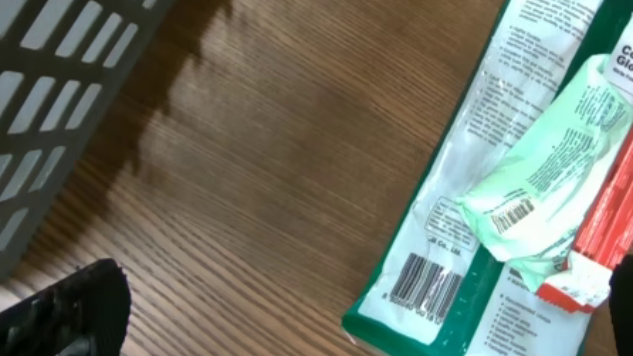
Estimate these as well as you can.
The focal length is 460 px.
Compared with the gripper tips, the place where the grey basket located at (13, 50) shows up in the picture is higher.
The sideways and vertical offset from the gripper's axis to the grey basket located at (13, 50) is 5.3 in to the left and 0.8 in up.
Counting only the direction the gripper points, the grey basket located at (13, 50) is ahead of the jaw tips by 3.8 in.
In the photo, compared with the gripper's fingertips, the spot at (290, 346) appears lower.
